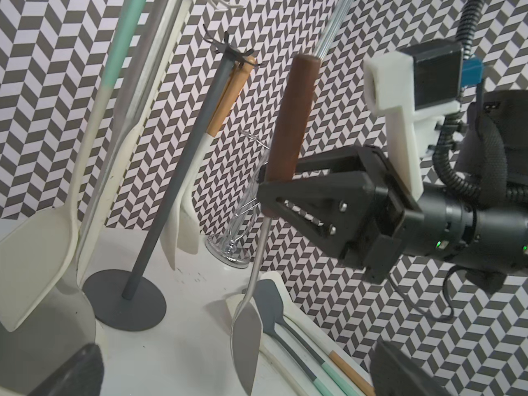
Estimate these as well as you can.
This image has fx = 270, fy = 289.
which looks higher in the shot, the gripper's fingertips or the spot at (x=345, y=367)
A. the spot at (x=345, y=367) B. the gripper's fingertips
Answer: B.
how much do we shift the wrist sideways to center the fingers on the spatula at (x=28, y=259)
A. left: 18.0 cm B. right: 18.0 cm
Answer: A.
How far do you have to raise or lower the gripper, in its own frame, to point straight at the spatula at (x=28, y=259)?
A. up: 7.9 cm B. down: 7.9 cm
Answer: B.
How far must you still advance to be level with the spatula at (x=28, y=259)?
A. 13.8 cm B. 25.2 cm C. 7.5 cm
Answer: A.
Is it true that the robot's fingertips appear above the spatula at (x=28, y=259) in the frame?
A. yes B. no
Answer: B.
